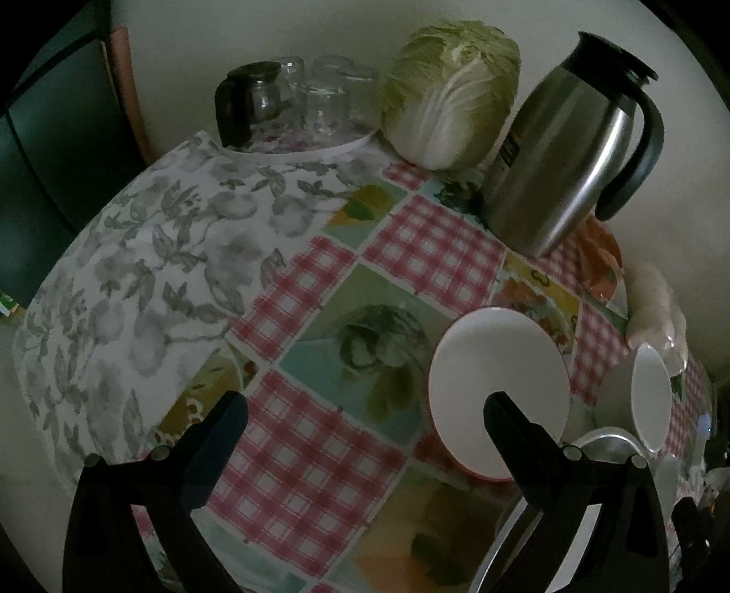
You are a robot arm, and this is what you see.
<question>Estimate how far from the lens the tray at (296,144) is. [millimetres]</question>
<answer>314 millimetres.</answer>
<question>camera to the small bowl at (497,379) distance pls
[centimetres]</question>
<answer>19.6 centimetres.</answer>
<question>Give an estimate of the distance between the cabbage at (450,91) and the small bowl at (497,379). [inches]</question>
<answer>10.6 inches.</answer>
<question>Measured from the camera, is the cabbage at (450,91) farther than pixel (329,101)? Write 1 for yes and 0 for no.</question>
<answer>0</answer>
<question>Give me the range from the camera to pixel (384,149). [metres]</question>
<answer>0.340 metres.</answer>
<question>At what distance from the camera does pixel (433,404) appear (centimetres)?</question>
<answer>14.7 centimetres.</answer>
